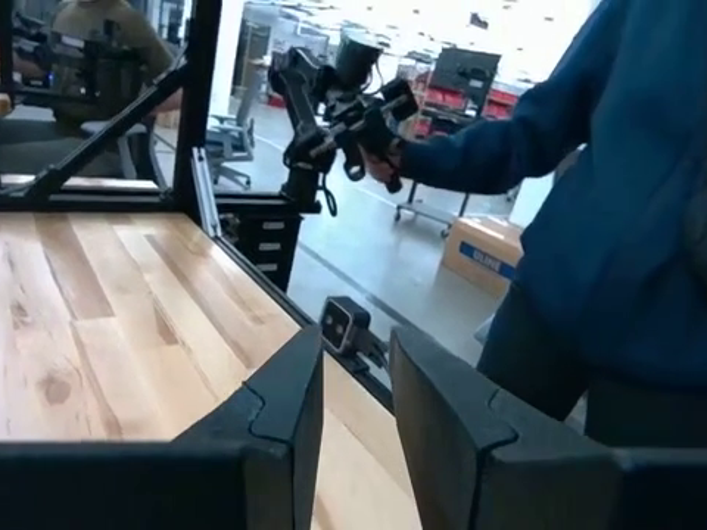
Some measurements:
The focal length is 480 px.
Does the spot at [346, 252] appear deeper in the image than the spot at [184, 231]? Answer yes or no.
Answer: Yes.
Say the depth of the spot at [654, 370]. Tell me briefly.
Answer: Depth: 547 mm.
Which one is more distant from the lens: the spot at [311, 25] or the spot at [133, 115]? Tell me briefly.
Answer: Looks like the spot at [311, 25].
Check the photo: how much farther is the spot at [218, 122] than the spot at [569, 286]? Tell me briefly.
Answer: Estimated 3170 mm.
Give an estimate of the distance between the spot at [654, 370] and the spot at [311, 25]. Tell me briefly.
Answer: Straight line: 4381 mm.
